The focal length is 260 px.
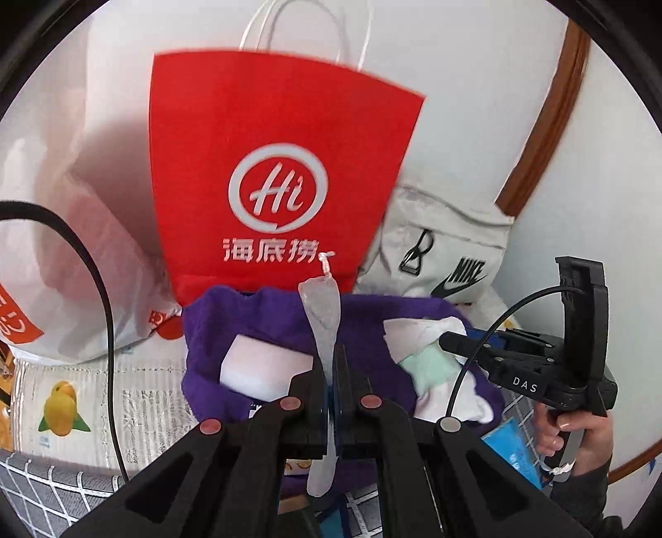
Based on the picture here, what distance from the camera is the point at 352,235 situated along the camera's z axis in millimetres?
263

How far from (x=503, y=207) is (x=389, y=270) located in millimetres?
477

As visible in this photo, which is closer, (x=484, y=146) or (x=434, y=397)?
(x=434, y=397)

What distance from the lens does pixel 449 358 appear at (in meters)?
0.275

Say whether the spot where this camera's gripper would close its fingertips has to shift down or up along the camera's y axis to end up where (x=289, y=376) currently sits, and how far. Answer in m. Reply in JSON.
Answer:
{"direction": "down", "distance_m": 0.043}

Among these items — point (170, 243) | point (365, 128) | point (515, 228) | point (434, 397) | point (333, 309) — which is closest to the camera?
point (333, 309)

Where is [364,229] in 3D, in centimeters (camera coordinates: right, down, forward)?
(4.0, -6.1, 26.0)

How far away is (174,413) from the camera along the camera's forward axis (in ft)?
0.628

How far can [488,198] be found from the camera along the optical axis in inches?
21.00

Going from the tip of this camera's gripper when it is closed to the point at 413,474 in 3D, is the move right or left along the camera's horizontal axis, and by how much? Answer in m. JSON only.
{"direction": "right", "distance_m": 0.020}

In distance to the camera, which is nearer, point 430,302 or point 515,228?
point 430,302

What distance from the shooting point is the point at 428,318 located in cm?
33.9

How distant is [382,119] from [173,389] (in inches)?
12.48

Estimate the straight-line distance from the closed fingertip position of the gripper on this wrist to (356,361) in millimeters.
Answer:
165

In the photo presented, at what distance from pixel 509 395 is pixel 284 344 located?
1.155 ft

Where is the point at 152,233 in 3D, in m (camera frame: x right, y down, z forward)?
(-0.247, -0.076, 0.294)

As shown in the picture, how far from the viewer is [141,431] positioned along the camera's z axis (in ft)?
0.540

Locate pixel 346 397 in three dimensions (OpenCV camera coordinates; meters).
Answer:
(0.006, 0.036, 0.077)

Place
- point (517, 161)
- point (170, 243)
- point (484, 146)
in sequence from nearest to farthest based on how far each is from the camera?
point (170, 243)
point (484, 146)
point (517, 161)

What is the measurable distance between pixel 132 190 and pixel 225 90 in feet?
0.675

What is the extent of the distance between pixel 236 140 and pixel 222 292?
0.523 feet

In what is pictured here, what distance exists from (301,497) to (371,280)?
11.25 inches

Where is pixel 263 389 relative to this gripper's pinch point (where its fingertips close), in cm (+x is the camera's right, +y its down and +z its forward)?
(-5.4, 5.2, 7.0)

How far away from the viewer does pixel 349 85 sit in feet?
0.489

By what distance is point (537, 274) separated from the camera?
0.498 meters

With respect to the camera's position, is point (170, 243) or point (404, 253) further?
point (404, 253)

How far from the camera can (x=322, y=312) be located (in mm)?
145
